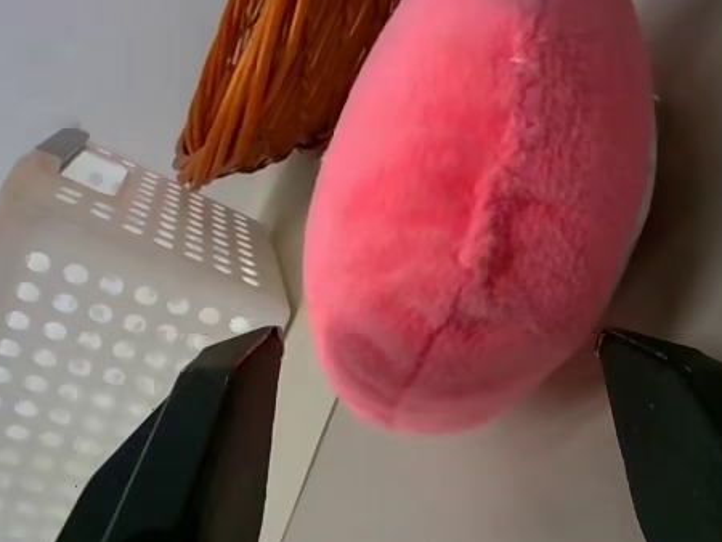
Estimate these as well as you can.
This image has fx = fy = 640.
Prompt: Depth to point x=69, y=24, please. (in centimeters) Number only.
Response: 52.5

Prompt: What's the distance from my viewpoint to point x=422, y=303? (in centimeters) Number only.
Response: 8.4

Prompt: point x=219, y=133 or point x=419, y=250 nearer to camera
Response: point x=419, y=250

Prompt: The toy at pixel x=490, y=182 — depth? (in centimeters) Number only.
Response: 8.2

